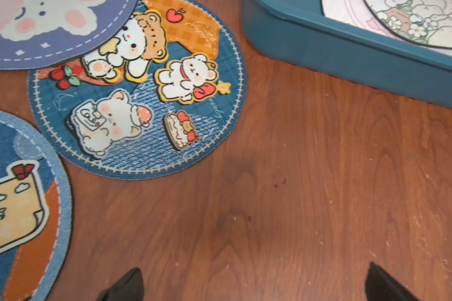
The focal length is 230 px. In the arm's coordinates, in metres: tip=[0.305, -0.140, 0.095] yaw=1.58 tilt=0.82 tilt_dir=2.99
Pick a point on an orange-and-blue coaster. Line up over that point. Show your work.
Orange-and-blue coaster: at (4, 193)
Going straight down, the gripper lands at: (239, 252)
Gap right in the image ≈ -0.167 m
Gap up in the image ≈ 0.040 m
Image right, in the arm's axes = (cos(yaw), sin(yaw)) = (cos(1.58), sin(1.58)) = (-0.009, 1.000)
Image up, in the arm's axes = (-sin(yaw), cos(yaw)) = (-1.000, -0.009)
Move = gap right × image right + gap up × image up = -0.167 × (-0.009, 1.000) + 0.040 × (-1.000, -0.009) = (-0.038, -0.167) m
New position = tip + move = (0.305, -0.140) + (-0.038, -0.167) = (0.267, -0.307) m
Distance to move = √((-0.038)² + (-0.167)²) = 0.171 m
Already lined up (within 0.02 m)? 0.171 ≥ 0.02, so no
